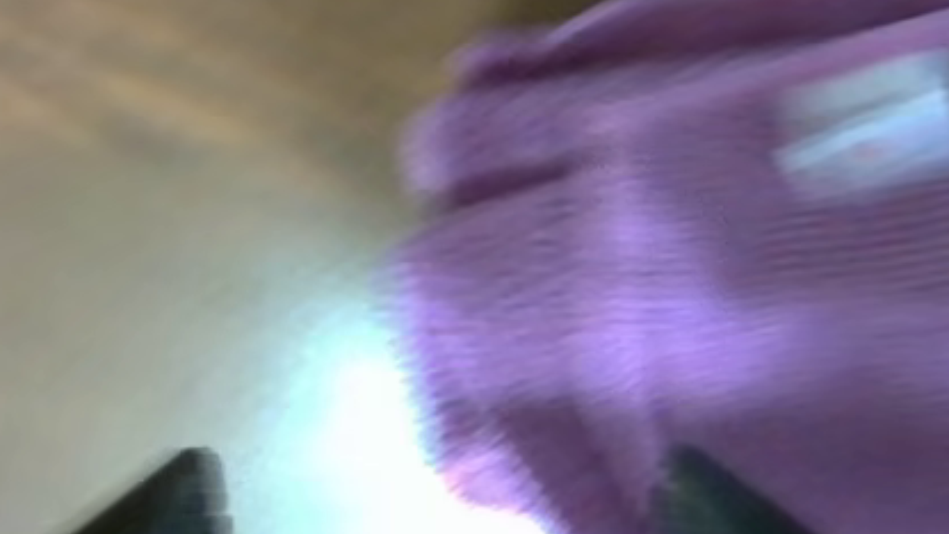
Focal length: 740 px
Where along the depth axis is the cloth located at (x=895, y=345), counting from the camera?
13.6cm.
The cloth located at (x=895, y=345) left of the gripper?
No.
